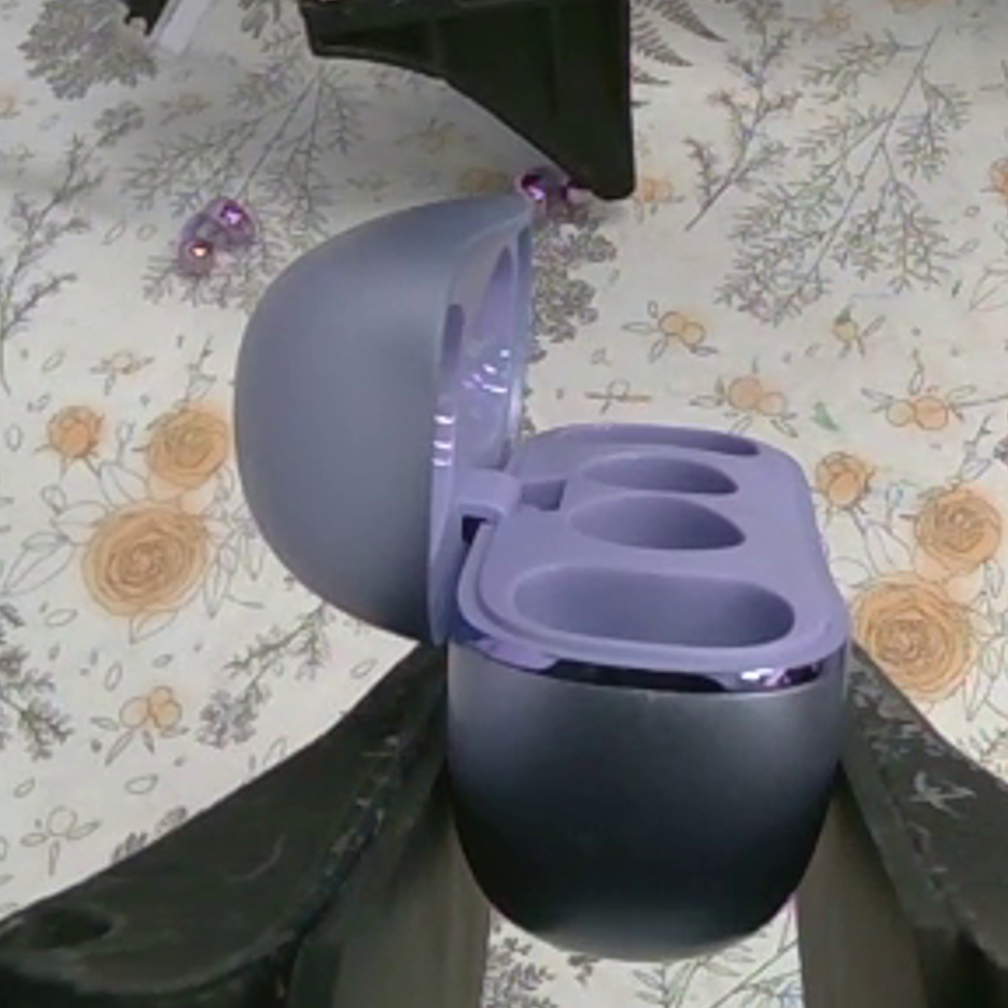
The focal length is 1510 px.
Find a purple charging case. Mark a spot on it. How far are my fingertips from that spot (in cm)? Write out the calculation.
Where the fingertips would meet: pixel (643, 657), depth ≈ 14.9 cm
Purple charging case: pixel (589, 554), depth ≈ 10.5 cm
Ahead = object depth − fingertip depth = 10.5 − 14.9 = -4.4 cm
Right of the fingertips ≈ -0.3 cm
Down from the fingertips ≈ -1.3 cm
Distance = √(ahead² + right² + down²) = √((-4.4)² + (-0.3)² + (-1.3)²) = 4.6 cm
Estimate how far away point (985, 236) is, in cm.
53.1
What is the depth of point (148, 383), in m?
0.51
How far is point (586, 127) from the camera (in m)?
0.50
